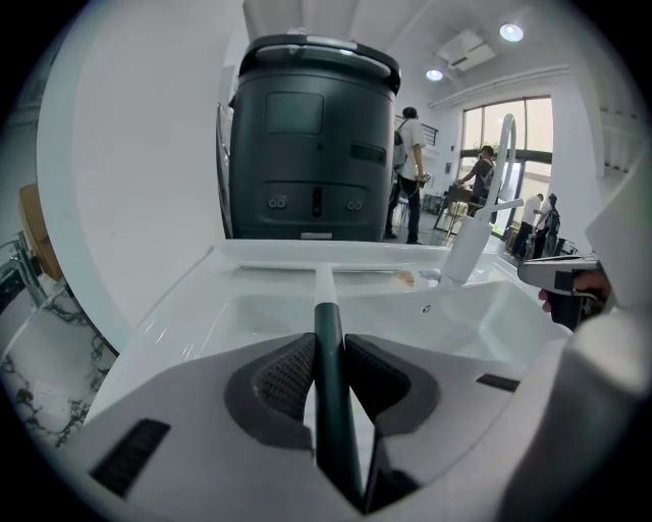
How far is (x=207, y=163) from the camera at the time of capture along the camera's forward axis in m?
0.194

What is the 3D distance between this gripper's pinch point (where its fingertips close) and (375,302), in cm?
10.9

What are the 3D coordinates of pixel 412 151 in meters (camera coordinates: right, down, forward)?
(0.839, -1.071, 1.232)

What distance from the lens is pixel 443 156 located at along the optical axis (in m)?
4.294

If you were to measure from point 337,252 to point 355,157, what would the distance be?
12.59 inches

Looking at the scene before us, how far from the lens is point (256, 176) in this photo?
0.377 metres

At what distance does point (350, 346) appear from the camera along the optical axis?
9.6 cm

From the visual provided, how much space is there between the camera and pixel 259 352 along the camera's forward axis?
0.074 meters

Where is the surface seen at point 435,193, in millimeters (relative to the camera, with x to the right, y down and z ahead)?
(4104, -2510, 4893)

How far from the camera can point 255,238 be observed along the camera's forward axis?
0.455m

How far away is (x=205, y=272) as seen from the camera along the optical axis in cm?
19.0

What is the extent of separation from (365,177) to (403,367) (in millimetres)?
481

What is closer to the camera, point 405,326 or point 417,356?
point 417,356

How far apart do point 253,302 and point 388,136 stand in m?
0.573

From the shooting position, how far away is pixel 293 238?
1.541 ft

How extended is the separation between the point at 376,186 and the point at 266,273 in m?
0.425

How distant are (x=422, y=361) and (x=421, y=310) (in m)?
0.190

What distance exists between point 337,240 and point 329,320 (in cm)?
40.2

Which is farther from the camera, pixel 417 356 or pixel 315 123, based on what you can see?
pixel 315 123

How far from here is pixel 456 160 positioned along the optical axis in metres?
4.040

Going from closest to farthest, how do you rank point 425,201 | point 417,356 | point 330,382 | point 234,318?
point 417,356
point 330,382
point 234,318
point 425,201

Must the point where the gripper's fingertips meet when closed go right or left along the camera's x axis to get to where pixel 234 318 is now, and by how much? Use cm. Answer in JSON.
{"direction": "left", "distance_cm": 12.1}

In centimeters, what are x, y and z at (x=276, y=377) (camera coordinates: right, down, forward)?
(-2.6, 6.0, 6.4)

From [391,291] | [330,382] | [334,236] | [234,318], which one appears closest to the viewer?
[330,382]

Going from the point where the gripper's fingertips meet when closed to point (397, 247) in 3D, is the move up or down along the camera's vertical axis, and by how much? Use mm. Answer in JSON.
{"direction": "up", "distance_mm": 76}

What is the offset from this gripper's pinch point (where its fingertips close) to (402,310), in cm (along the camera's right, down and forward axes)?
(10.6, 2.5, 10.4)

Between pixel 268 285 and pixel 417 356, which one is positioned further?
pixel 268 285
